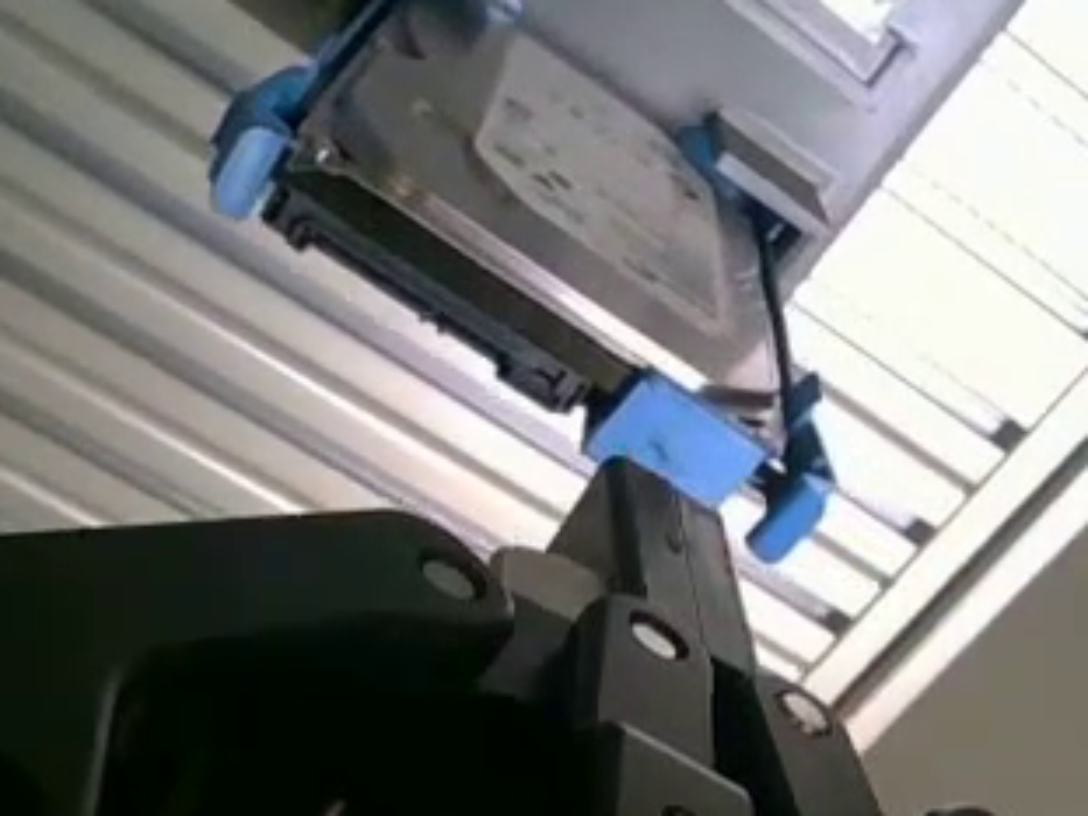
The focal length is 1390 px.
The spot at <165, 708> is 11.8 inches above the table.
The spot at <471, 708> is 11.1 inches above the table.
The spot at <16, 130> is 0.0 inches above the table.
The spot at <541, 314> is 6.0 inches above the table.
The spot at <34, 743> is 12.3 inches above the table.
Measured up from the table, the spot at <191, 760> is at 11.7 inches.
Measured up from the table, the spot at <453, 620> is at 11.1 inches.
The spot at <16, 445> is 0.0 inches above the table.
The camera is 14.6 inches above the table.
